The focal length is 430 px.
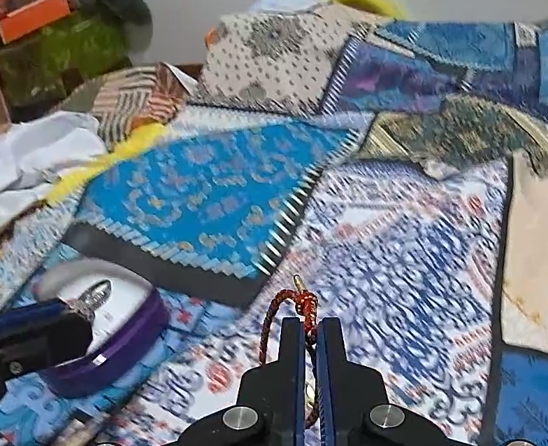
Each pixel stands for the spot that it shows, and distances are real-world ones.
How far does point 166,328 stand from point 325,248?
0.127 m

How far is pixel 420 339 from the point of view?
0.684 feet

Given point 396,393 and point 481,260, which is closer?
point 396,393

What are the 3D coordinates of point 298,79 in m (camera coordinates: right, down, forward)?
(0.035, -0.217, 0.630)

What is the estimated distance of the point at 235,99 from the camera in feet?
2.132

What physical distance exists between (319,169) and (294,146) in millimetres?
92

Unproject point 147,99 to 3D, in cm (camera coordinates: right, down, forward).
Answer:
(-33.0, -31.7, 105.8)

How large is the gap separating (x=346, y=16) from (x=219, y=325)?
2.134 feet

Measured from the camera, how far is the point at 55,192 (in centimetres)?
54.1

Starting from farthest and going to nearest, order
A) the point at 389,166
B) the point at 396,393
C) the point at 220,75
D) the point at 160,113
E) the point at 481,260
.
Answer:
the point at 160,113, the point at 220,75, the point at 389,166, the point at 481,260, the point at 396,393

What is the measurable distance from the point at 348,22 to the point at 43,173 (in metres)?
0.638

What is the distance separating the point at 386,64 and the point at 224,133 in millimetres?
329

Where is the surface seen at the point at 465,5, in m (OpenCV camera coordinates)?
(0.634, -0.733, 1.217)

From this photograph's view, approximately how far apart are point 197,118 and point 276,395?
2.020ft

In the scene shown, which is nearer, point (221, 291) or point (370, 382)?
point (370, 382)

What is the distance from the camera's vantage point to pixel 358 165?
37.8 cm

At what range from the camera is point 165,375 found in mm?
216

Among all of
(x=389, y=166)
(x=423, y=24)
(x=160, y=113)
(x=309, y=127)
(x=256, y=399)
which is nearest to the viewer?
(x=256, y=399)

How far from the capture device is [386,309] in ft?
0.725

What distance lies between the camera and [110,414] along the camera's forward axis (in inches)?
7.69

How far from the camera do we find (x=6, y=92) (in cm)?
156.4

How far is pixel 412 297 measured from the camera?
0.740 feet

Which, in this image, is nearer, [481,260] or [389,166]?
[481,260]
